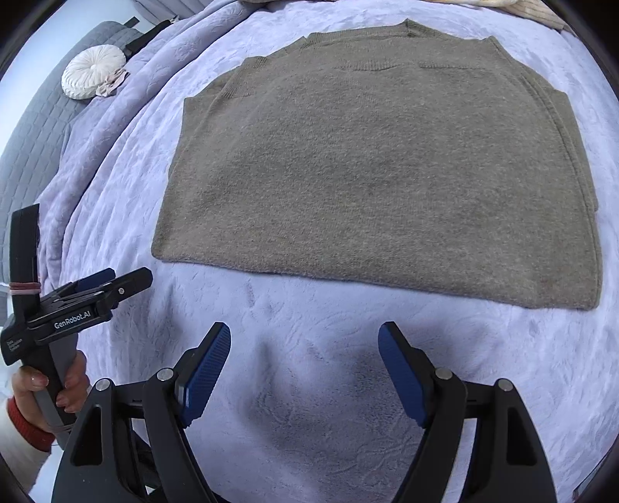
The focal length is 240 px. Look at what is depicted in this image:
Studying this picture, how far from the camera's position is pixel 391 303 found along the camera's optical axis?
13.9 cm

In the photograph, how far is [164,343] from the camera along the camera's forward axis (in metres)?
0.207

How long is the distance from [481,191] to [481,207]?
0.044 feet

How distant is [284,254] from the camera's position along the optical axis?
174mm

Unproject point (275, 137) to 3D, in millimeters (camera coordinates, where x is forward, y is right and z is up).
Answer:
(202, -26, 118)

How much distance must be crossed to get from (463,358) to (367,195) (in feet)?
0.420

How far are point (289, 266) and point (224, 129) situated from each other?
0.613 ft

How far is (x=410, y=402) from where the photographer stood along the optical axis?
0.074m

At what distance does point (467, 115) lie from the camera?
0.447ft

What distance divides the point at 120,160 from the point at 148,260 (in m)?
0.289

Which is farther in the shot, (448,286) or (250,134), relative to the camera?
(250,134)

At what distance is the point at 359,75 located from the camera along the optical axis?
0.179 m

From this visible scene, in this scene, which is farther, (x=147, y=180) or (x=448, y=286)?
(x=147, y=180)

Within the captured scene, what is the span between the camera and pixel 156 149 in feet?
0.956

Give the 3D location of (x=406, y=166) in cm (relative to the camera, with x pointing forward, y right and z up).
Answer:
(15.4, 7.6, 7.1)

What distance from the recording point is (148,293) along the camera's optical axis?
23.1cm

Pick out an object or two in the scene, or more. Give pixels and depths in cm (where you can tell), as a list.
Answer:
- round white cushion (93,72)
- blanket (310,387): 14.7 cm
- sweater (379,163): 16.2 cm
- grey quilted cover (35,128)
